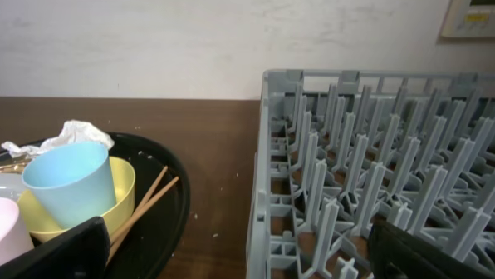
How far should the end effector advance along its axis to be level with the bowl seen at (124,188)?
7.4in.
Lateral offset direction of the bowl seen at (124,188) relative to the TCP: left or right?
Left.
